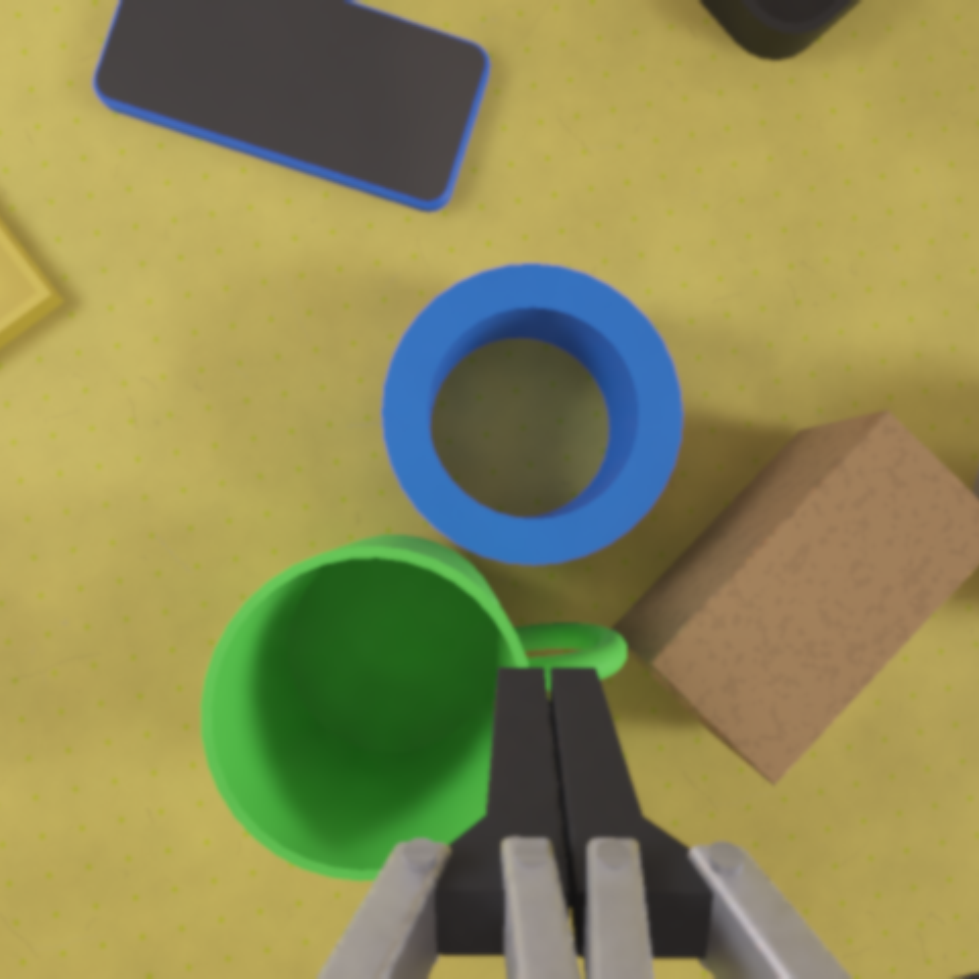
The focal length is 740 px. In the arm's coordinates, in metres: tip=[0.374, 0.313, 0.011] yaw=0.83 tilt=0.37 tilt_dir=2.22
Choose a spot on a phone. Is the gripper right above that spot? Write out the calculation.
Phone: at (302, 88)
Going straight down, the gripper lands at: (518, 642)
Error right in the picture ~ -0.078 m
Error up in the picture ~ 0.209 m
Picture right, in the arm's axes = (cos(yaw), sin(yaw)) = (cos(0.83), sin(0.83)) = (0.675, 0.738)
Picture up, in the arm's axes = (-sin(yaw), cos(yaw)) = (-0.738, 0.675)
Move = error right * picture right + error up * picture up = -0.078 * (0.675, 0.738) + 0.209 * (-0.738, 0.675) = (-0.207, 0.084) m
Target = tip + move = (0.374, 0.313) + (-0.207, 0.084) = (0.167, 0.397) m
Length of the move = sqrt((-0.207)**2 + 0.084**2) = 0.223 m
Lined up (within 0.02 m)? 0.223 >= 0.02, so no
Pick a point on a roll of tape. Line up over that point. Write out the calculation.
Roll of tape: at (598, 347)
Going straight down, the gripper lands at: (518, 642)
Error right in the picture ~ 0.038 m
Error up in the picture ~ 0.098 m
Picture right, in the arm's axes = (cos(yaw), sin(yaw)) = (cos(0.83), sin(0.83)) = (0.675, 0.738)
Picture up, in the arm's axes = (-sin(yaw), cos(yaw)) = (-0.738, 0.675)
Move = error right * picture right + error up * picture up = 0.038 * (0.675, 0.738) + 0.098 * (-0.738, 0.675) = (-0.047, 0.094) m
Target = tip + move = (0.374, 0.313) + (-0.047, 0.094) = (0.327, 0.407) m
Length of the move = sqrt((-0.047)**2 + 0.094**2) = 0.105 m
Lined up before moving (within 0.02 m)? 0.105 >= 0.02, so no
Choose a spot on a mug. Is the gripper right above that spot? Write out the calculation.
Mug: at (368, 700)
Going straight down, the gripper lands at: (518, 642)
Error right in the picture ~ -0.051 m
Error up in the picture ~ -0.042 m
Picture right, in the arm's axes = (cos(yaw), sin(yaw)) = (cos(0.83), sin(0.83)) = (0.675, 0.738)
Picture up, in the arm's axes = (-sin(yaw), cos(yaw)) = (-0.738, 0.675)
Move = error right * picture right + error up * picture up = -0.051 * (0.675, 0.738) + (-0.042) * (-0.738, 0.675) = (-0.003, -0.066) m
Target = tip + move = (0.374, 0.313) + (-0.003, -0.066) = (0.371, 0.247) m
Length of the move = sqrt((-0.003)**2 + (-0.066)**2) = 0.066 m
Lined up (within 0.02 m)? 0.066 >= 0.02, so no
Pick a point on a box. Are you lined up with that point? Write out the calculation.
Box: at (808, 586)
Going straight down, the gripper lands at: (518, 642)
Error right in the picture ~ 0.102 m
Error up in the picture ~ 0.011 m
Picture right, in the arm's axes = (cos(yaw), sin(yaw)) = (cos(0.83), sin(0.83)) = (0.675, 0.738)
Picture up, in the arm's axes = (-sin(yaw), cos(yaw)) = (-0.738, 0.675)
Move = error right * picture right + error up * picture up = 0.102 * (0.675, 0.738) + 0.011 * (-0.738, 0.675) = (0.061, 0.083) m
Target = tip + move = (0.374, 0.313) + (0.061, 0.083) = (0.435, 0.396) m
Length of the move = sqrt(0.061**2 + 0.083**2) = 0.103 m
Lined up (within 0.02 m)? 0.103 >= 0.02, so no
